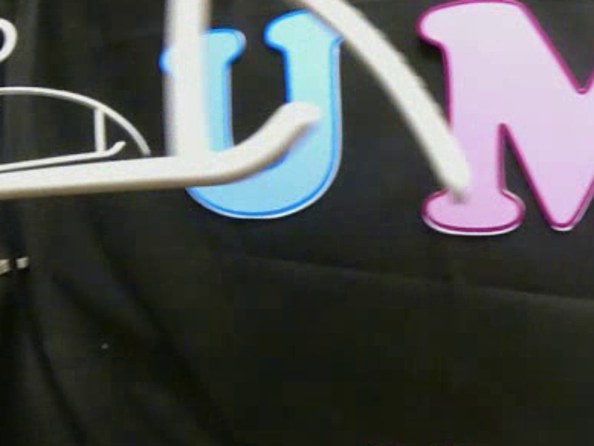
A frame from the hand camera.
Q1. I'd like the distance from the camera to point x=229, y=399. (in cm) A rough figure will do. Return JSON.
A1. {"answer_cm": 82}

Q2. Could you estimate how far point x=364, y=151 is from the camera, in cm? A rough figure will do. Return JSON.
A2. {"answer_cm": 58}

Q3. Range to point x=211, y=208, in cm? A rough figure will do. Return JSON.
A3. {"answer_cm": 74}

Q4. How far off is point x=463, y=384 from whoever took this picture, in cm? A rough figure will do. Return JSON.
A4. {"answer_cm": 57}

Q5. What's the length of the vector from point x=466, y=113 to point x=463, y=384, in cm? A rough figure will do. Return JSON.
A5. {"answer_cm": 39}

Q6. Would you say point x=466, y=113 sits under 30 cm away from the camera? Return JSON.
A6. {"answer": false}

